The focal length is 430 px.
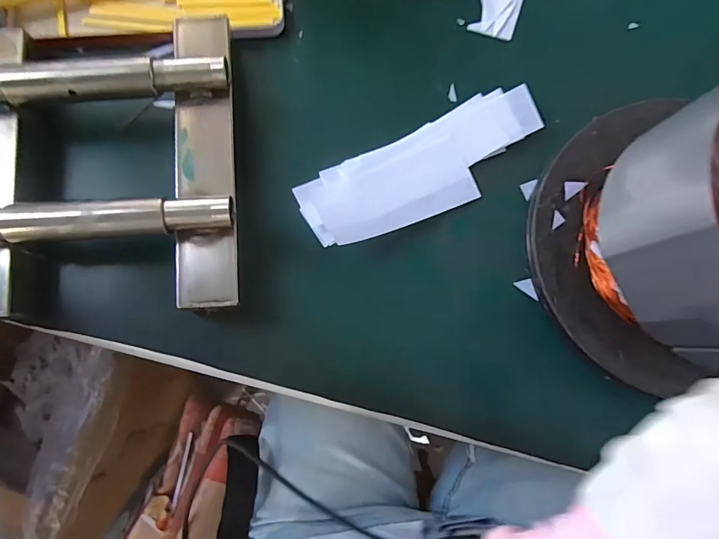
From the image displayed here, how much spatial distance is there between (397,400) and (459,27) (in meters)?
0.28

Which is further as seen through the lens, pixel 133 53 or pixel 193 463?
pixel 193 463

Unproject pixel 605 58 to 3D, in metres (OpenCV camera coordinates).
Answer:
(0.175, -0.151, 0.333)

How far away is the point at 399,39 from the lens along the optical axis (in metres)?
0.33

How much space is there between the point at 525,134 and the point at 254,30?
0.21 metres

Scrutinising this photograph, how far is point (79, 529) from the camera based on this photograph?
580 millimetres

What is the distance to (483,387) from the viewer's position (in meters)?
0.32

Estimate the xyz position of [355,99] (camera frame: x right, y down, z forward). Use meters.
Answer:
(-0.005, -0.124, 0.319)

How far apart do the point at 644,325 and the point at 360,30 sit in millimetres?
270

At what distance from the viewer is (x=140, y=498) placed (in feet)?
1.43

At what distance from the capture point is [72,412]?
532mm

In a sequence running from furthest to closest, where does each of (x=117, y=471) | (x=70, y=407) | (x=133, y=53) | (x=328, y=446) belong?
(x=117, y=471) > (x=70, y=407) > (x=328, y=446) > (x=133, y=53)

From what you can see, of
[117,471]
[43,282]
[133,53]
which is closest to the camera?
[43,282]

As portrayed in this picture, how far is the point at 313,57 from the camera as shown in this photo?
318mm

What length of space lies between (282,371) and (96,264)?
15.6cm

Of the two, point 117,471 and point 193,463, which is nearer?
point 193,463

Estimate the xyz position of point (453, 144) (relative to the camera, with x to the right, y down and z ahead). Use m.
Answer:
(0.063, -0.086, 0.308)

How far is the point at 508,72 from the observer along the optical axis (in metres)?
0.32

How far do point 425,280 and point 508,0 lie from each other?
0.21 meters

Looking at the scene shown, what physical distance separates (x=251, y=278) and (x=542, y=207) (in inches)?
7.82

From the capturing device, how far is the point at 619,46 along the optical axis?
1.103 feet

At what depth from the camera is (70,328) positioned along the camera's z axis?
0.27 meters

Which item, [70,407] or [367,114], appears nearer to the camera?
[367,114]
